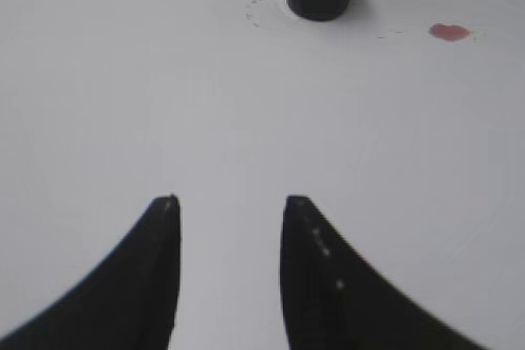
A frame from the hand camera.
> does the tool need to go right to center on the small red spill
(Y/N)
Y
> How far must the jaws travel forward to reach the level of the small red spill? Tell me briefly.
Approx. 33.8 cm.
